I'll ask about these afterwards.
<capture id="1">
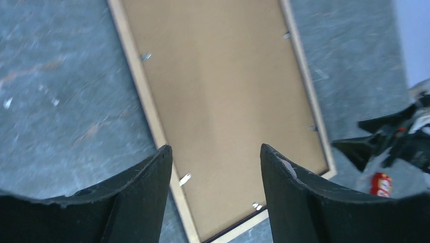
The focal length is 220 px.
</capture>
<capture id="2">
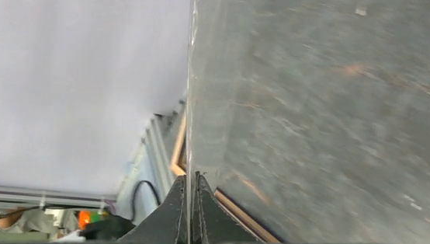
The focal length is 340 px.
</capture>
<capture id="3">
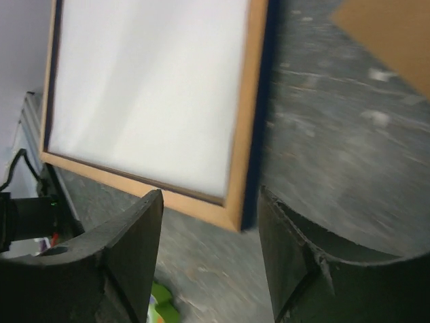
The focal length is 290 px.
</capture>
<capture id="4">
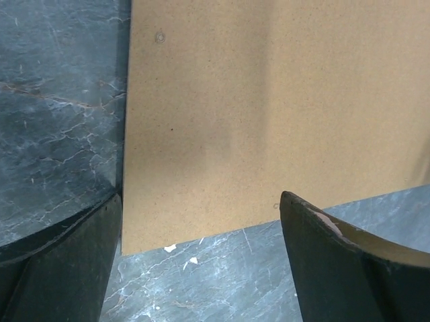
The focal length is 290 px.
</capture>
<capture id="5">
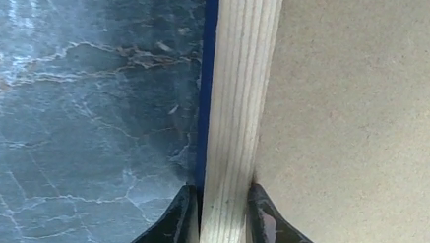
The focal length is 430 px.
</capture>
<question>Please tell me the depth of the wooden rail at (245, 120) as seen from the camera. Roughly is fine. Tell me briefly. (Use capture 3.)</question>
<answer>Roughly 21 centimetres from the viewpoint.</answer>
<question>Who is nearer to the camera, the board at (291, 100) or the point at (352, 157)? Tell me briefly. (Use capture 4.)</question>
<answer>The board at (291, 100), by the look of it.</answer>
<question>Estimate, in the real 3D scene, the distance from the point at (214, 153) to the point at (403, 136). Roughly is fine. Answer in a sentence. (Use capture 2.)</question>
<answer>It comes to 28 centimetres.</answer>
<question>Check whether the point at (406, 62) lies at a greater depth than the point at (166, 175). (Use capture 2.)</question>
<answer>No.</answer>
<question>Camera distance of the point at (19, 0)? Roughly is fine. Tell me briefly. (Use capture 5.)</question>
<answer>11 centimetres from the camera.</answer>
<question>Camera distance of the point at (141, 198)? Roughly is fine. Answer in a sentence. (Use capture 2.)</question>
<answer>I'd say 70 centimetres.</answer>
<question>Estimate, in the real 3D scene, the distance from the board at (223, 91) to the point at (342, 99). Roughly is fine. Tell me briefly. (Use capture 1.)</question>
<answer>About 32 centimetres, straight-line.</answer>
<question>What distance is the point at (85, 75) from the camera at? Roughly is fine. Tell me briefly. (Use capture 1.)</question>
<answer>Approximately 30 centimetres.</answer>
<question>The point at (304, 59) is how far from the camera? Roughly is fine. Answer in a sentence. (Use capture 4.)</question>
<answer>The point at (304, 59) sits about 18 centimetres away.</answer>
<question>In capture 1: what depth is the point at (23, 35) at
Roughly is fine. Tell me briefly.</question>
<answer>28 centimetres or so.</answer>
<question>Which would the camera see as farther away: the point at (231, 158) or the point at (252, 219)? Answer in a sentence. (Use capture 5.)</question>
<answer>The point at (231, 158) lies farther out.</answer>
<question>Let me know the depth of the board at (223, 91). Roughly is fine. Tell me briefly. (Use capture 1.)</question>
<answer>Estimated at 39 centimetres.</answer>
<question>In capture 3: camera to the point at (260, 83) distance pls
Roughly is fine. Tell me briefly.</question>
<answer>Estimated at 22 centimetres.</answer>
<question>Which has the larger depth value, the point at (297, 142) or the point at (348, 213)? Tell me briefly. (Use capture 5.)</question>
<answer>Farther: the point at (348, 213)</answer>
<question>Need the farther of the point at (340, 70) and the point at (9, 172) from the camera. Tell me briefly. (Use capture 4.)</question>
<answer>Looks like the point at (340, 70).</answer>
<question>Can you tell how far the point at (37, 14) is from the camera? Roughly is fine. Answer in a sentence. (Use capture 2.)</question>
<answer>The point at (37, 14) sits about 53 centimetres away.</answer>
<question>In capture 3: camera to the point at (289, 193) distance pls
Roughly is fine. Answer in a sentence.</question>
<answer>It's about 20 centimetres away.</answer>
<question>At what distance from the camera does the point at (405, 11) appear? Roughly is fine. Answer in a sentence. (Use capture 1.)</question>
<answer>The camera is 66 centimetres from the point at (405, 11).</answer>
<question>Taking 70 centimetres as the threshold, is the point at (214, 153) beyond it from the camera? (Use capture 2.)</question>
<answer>No.</answer>
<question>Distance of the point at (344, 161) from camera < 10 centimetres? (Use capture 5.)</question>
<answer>No.</answer>
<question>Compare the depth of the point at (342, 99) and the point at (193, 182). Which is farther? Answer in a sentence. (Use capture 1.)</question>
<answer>That's the point at (342, 99).</answer>
